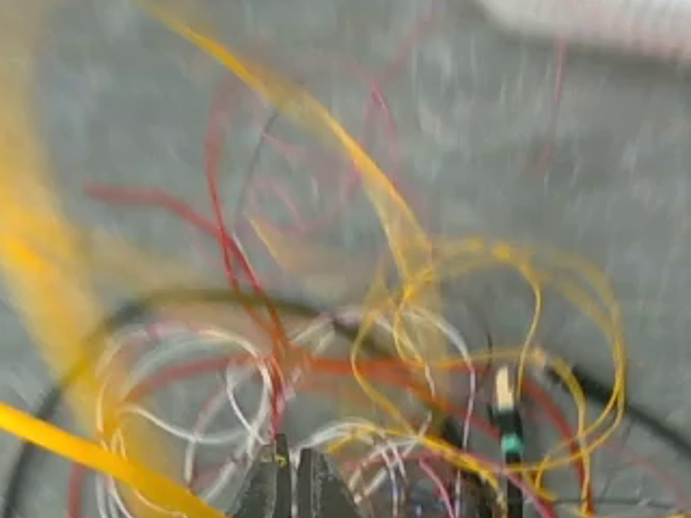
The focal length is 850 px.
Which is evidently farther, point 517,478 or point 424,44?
point 424,44

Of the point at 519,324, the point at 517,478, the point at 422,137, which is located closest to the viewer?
the point at 517,478

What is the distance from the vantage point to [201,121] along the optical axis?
0.56m

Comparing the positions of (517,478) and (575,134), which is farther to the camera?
(575,134)

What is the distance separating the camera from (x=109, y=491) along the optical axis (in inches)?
18.54

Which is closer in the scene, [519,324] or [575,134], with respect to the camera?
[519,324]

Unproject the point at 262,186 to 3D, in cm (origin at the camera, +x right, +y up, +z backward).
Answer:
(-5.2, 4.4, -52.8)

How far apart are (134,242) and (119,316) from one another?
0.05 m

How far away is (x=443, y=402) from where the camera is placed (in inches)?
17.11

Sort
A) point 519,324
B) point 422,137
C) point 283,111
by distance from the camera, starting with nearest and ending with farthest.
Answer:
point 519,324
point 422,137
point 283,111

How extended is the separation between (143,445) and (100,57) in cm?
29.2

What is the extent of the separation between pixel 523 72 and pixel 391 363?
0.623 feet

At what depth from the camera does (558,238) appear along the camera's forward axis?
461mm

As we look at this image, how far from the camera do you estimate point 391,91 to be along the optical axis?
0.53 m

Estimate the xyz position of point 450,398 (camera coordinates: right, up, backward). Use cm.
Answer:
(5.4, -7.2, -43.5)

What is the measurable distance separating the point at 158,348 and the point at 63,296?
84 mm

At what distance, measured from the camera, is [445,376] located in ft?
1.45

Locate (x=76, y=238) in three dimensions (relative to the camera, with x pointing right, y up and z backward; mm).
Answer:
(-177, 13, -553)

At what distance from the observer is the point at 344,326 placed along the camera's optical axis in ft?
1.54

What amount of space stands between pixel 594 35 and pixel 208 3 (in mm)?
267

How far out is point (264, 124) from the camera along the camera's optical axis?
547 millimetres

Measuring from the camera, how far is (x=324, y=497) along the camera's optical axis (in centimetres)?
11.4

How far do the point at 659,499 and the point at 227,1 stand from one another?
16.65 inches
